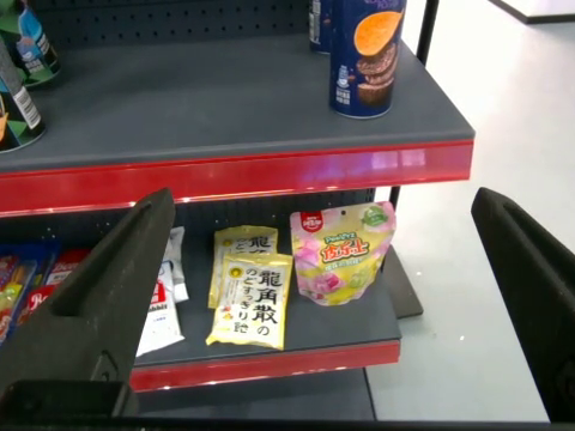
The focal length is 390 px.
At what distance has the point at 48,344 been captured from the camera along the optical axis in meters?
0.074

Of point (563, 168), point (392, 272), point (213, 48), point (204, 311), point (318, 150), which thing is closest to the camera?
point (318, 150)

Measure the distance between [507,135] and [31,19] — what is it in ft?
6.952

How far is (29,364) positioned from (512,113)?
8.135ft

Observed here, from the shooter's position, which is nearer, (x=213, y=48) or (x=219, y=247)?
(x=213, y=48)

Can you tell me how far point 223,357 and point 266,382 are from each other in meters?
0.407

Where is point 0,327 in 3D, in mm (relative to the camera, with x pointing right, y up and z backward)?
(-493, -192, -667)

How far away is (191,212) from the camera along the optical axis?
828mm

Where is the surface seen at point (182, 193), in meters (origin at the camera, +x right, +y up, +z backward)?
(-0.099, 0.021, -0.368)

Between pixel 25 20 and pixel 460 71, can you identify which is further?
pixel 460 71

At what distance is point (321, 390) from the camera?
39.38 inches

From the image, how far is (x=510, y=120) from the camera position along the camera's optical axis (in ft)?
6.807

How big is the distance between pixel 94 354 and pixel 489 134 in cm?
224.2

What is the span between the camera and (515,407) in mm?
1110

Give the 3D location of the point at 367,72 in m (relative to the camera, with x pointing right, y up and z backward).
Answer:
(0.075, 0.135, -0.367)

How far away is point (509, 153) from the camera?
190.4cm

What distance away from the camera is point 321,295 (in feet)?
2.373

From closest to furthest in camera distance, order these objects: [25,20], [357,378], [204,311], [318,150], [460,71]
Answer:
[318,150] < [25,20] < [204,311] < [357,378] < [460,71]

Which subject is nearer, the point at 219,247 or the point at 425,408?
the point at 219,247

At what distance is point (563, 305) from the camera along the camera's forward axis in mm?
84

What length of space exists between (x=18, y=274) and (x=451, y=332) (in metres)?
1.209

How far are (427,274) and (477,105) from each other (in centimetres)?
124.0

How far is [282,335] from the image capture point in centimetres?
67.5
